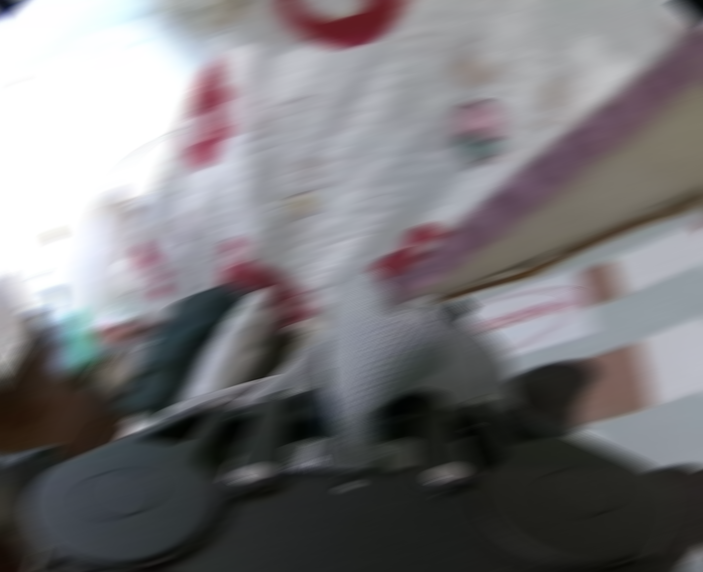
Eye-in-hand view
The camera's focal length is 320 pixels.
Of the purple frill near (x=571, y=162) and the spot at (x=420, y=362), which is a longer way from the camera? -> The purple frill near (x=571, y=162)
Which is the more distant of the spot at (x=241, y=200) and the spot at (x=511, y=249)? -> The spot at (x=241, y=200)
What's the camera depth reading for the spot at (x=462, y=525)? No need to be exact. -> 41 millimeters
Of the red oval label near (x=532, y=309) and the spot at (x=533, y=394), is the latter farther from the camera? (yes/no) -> No
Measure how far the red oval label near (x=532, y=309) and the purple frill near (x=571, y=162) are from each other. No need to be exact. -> 183 millimeters
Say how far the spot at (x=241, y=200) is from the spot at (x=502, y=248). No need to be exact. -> 433 millimeters
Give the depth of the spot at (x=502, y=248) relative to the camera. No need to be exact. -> 409 millimeters
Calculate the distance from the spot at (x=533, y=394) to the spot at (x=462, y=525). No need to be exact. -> 288 millimeters
